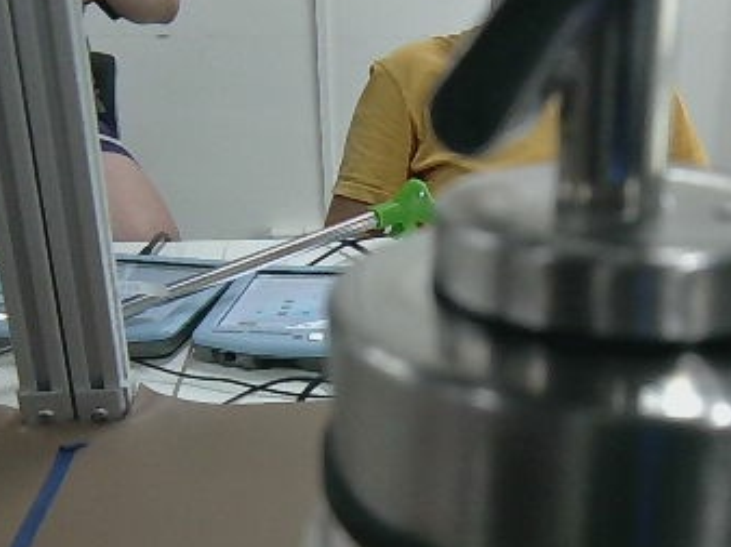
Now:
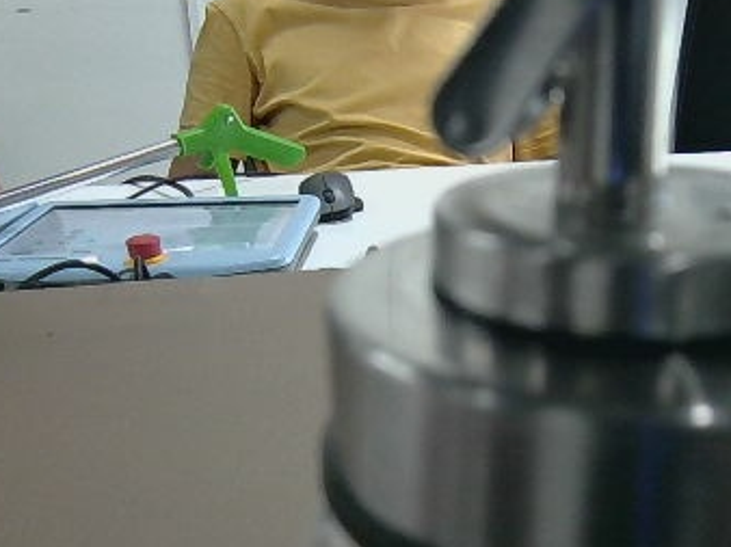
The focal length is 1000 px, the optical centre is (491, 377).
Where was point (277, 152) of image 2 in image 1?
hidden
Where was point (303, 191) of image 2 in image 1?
hidden
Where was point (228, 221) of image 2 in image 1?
hidden
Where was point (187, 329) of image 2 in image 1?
hidden
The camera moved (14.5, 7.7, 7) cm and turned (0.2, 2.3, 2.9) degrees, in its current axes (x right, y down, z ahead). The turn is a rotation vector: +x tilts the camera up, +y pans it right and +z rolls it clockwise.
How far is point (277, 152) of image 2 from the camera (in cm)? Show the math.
In image 1: hidden, so can't triangulate
Estimated depth ~ 113.5 cm
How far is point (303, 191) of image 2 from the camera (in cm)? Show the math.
In image 1: hidden, so can't triangulate
Estimated depth ~ 111.6 cm
